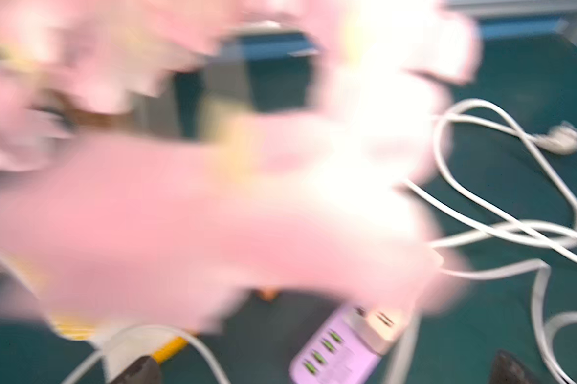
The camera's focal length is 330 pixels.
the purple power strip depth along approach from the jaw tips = 111 millimetres
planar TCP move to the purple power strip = 6 millimetres right, 168 millimetres down
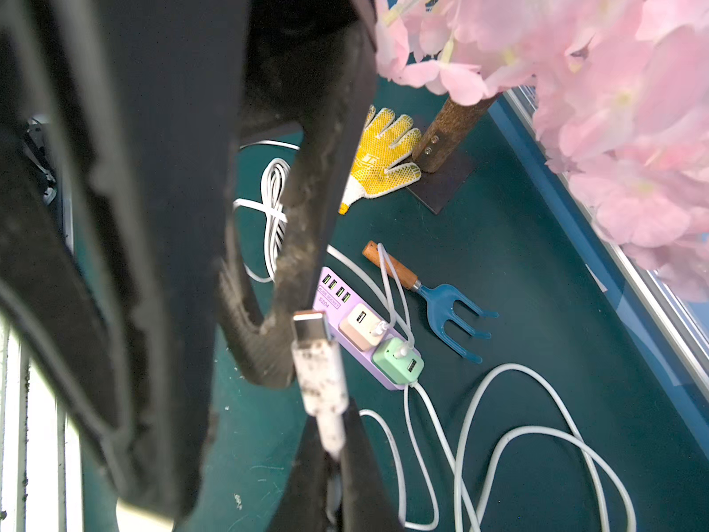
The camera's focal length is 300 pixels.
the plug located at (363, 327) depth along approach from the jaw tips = 216 millimetres
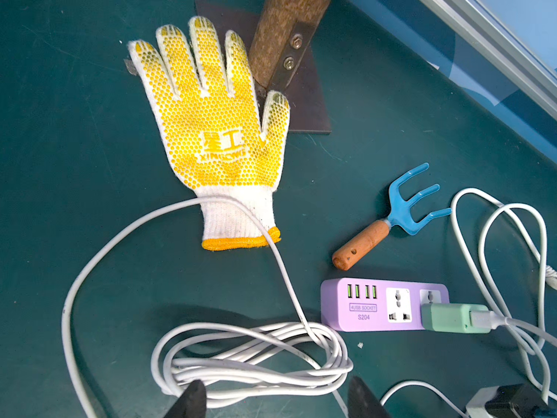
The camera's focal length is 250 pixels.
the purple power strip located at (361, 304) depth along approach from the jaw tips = 128 millimetres
